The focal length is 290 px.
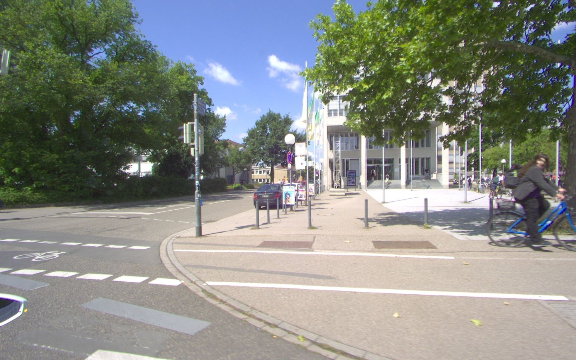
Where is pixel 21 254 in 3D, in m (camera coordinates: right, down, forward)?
(-5.78, 1.44, 6.39)

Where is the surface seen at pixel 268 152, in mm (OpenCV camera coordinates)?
(-4852, -7701, 71243)

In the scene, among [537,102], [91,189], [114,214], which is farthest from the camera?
[91,189]

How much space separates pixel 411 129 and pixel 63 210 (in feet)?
63.0

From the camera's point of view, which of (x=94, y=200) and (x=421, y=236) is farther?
(x=94, y=200)

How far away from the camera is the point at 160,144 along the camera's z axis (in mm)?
29168

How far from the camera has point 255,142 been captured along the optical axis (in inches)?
2835

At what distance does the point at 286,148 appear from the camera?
67968 mm

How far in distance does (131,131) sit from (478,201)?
2960 centimetres

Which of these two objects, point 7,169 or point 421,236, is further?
point 7,169

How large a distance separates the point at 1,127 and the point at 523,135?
3327 cm

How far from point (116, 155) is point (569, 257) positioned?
2720 centimetres

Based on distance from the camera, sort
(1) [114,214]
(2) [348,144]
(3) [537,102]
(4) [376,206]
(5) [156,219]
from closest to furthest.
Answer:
1. (3) [537,102]
2. (5) [156,219]
3. (1) [114,214]
4. (4) [376,206]
5. (2) [348,144]

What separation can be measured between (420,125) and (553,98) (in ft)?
12.0

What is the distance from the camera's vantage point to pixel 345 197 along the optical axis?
27.1m

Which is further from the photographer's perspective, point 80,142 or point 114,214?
point 80,142

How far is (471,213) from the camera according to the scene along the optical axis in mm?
13473

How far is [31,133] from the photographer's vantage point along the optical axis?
20.9 m

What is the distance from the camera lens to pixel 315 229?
28.5 ft

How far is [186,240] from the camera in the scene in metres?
8.04

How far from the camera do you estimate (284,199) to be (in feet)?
49.3

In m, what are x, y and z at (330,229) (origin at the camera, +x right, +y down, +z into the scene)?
(1.25, 1.25, 8.75)

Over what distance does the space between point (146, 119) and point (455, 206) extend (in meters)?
24.4
